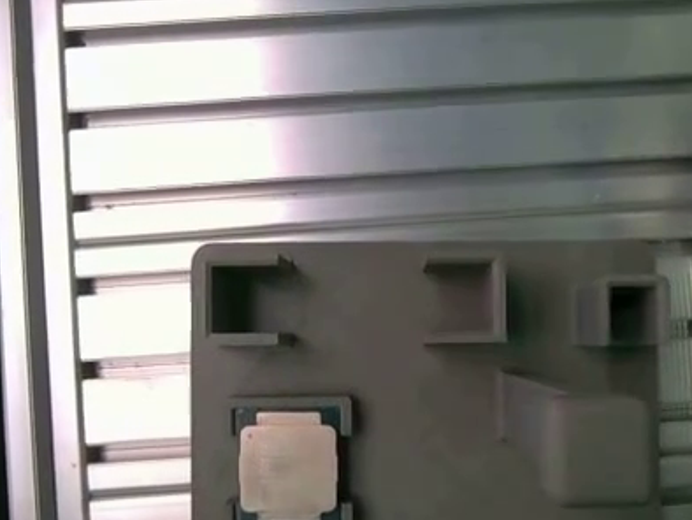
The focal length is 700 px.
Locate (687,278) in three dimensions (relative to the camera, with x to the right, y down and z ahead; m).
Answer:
(0.165, 0.009, 0.323)

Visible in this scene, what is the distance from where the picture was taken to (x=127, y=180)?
34.6 centimetres

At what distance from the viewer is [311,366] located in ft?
1.062

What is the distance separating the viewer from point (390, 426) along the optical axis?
31.8 centimetres

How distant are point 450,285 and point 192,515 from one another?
160 mm

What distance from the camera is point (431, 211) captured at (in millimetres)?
334

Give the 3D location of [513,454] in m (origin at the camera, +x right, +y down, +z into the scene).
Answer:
(0.078, 0.090, 0.313)

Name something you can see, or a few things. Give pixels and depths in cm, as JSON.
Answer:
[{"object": "fixture", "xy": [427, 410], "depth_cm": 31.8}, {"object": "square cpu", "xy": [290, 466], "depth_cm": 30.5}]

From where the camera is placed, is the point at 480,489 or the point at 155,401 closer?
the point at 480,489

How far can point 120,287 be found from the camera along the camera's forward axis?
342 mm

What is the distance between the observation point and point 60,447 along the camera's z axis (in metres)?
0.334

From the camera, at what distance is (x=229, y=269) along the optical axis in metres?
0.307

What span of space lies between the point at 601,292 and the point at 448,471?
10.8cm

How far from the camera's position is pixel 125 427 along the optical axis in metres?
0.334

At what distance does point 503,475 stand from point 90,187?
23.8 cm

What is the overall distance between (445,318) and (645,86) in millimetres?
150

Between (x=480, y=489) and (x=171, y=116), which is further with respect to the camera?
(x=171, y=116)
